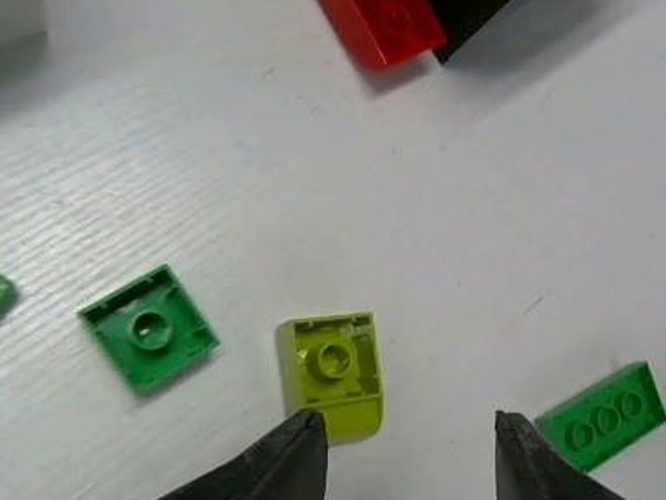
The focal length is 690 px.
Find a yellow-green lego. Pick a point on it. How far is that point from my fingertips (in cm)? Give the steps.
Where the fingertips would meet: pixel (408, 426), depth ≈ 14.9 cm
Yellow-green lego: pixel (328, 352), depth ≈ 25.2 cm
Forward = object depth − fingertip depth = 25.2 − 14.9 = 10.3 cm
Right of the fingertips ≈ -3.3 cm
Down from the fingertips ≈ -1.6 cm
Total distance = √(forward² + right² + down²) = √(10.3² + (-3.3)² + (-1.6)²) = 10.9 cm
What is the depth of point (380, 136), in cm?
28.5
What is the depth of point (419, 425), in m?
0.28
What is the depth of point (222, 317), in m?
0.25
